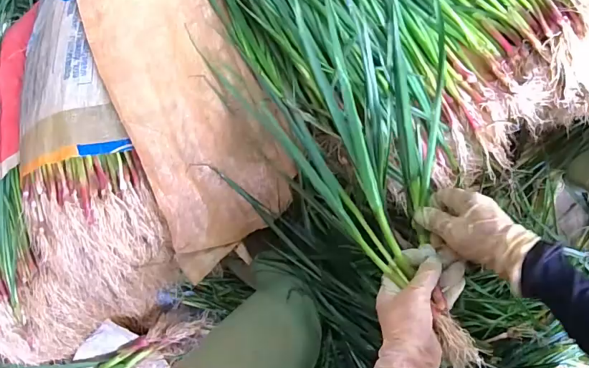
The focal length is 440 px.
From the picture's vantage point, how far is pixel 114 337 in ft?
2.392

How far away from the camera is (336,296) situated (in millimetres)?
638

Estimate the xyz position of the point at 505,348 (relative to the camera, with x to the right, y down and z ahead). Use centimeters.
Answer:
(28.1, 22.8, 52.5)

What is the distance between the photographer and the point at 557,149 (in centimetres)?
63.2

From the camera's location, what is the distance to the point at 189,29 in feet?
2.128

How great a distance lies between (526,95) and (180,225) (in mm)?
505

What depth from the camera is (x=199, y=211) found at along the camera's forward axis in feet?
1.995

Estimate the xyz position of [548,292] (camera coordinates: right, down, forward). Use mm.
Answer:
(221, 97, 334)

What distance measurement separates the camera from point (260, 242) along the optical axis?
67.1cm

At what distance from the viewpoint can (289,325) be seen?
1.802ft

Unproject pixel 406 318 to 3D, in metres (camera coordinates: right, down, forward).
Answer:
(0.101, 0.124, 0.384)

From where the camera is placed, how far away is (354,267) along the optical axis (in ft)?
2.173

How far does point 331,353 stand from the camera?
24.29 inches
